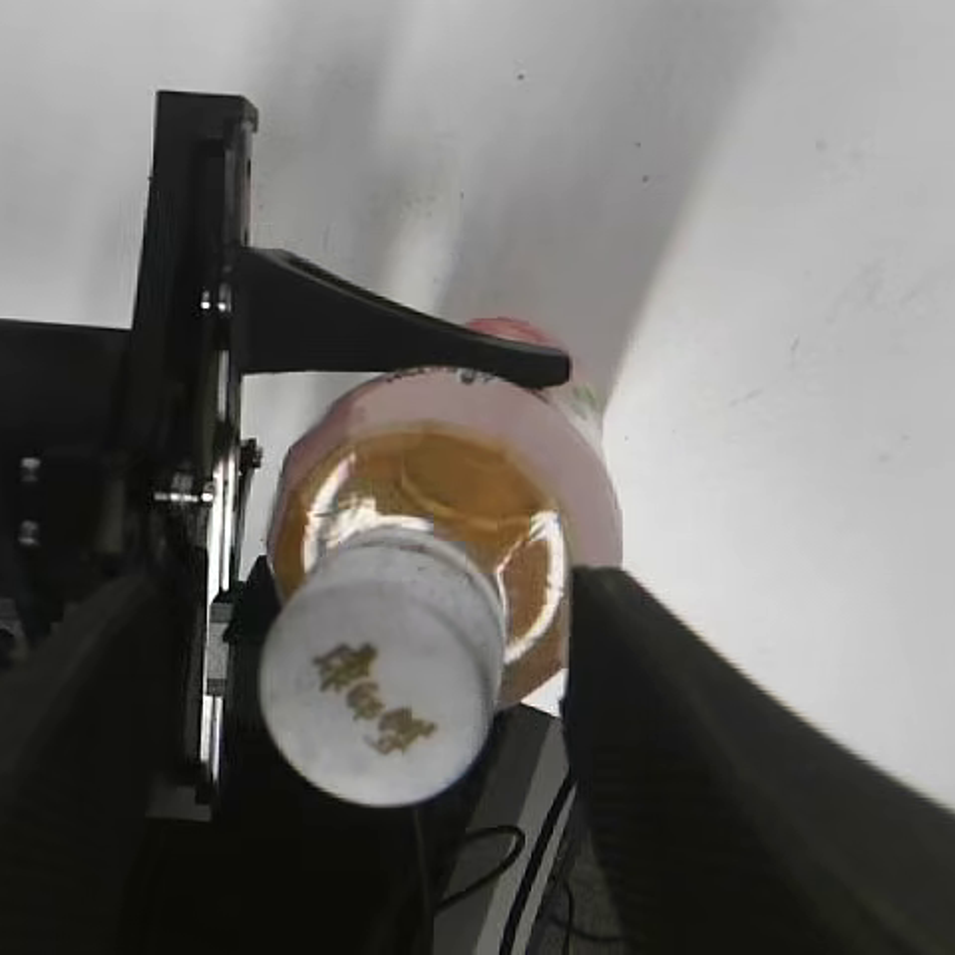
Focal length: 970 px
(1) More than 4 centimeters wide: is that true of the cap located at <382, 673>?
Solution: no
